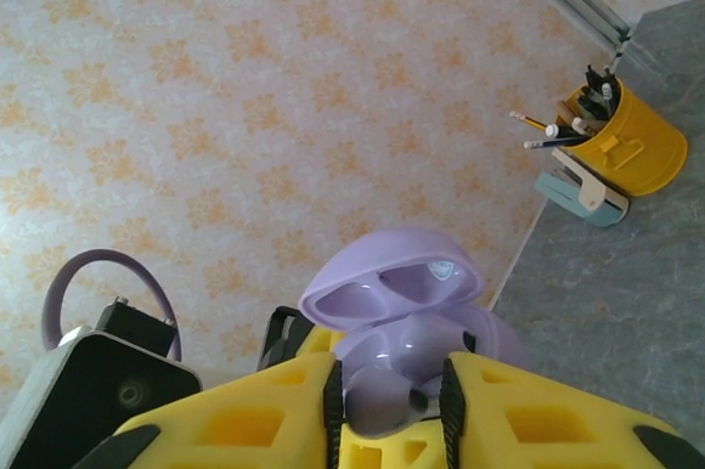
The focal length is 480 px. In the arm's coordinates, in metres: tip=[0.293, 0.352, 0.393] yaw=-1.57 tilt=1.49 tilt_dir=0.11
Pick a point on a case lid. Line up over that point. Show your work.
Case lid: at (390, 275)
Spot straight below the gripper: (401, 376)
Error right in the picture ≈ 0.003 m
Error up in the picture ≈ 0.023 m
Picture right, in the arm's axes = (cos(yaw), sin(yaw)) = (cos(-1.57), sin(-1.57)) = (0.001, -1.000)
Picture up, in the arm's axes = (-sin(yaw), cos(yaw)) = (1.000, 0.001)
Move = error right · picture right + error up · picture up = 0.003 · (0.001, -1.000) + 0.023 · (1.000, 0.001) = (0.023, -0.003) m
Target = tip + move = (0.293, 0.352) + (0.023, -0.003) = (0.316, 0.349) m
Distance to move = √(0.023² + (-0.003)²) = 0.023 m
Lined up already (within 0.02 m)? 0.023 ≥ 0.02, so no
